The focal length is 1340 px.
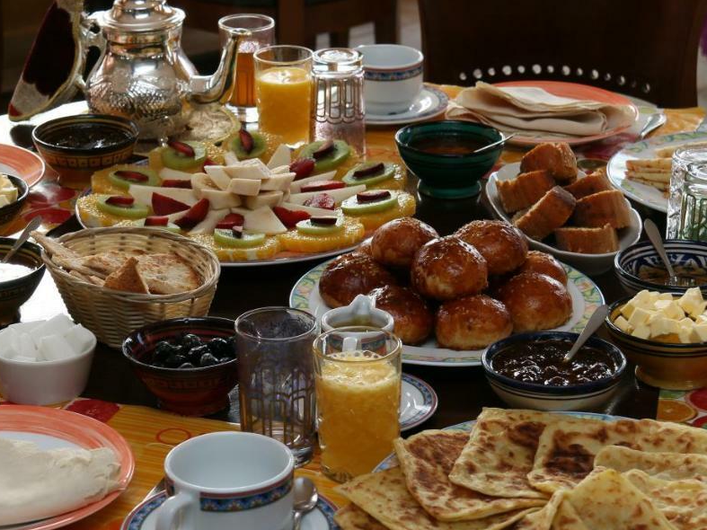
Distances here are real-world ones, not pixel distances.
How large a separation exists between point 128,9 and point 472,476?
1.12 metres

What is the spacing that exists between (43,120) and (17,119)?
0.06 m

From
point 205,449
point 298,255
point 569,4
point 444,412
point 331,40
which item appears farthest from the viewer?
point 331,40

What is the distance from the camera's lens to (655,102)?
102 inches

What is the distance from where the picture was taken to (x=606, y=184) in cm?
174

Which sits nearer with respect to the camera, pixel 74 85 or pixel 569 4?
pixel 74 85

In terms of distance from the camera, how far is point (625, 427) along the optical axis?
1.19m

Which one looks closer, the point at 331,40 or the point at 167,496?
the point at 167,496

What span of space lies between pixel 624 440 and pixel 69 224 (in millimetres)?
887

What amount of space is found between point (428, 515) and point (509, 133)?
1.08 meters

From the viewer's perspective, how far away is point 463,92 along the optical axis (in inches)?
85.3

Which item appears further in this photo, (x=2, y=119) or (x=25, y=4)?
(x=25, y=4)

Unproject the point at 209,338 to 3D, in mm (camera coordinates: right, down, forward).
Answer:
(-146, 74, 1356)

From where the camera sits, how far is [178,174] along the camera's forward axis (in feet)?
5.99

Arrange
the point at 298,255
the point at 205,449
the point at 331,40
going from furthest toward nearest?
1. the point at 331,40
2. the point at 298,255
3. the point at 205,449

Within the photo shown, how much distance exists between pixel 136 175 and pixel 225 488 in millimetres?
873

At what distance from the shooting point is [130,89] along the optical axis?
2.01m

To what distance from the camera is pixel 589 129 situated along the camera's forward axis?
2040 millimetres

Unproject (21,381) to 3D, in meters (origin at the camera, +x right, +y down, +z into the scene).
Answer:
(-0.33, 0.11, 1.31)

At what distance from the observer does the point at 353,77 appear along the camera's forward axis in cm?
201

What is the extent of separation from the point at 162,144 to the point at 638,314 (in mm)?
938

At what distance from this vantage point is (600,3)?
2.65 m

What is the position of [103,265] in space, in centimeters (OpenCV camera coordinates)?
(-28, 0, 147)
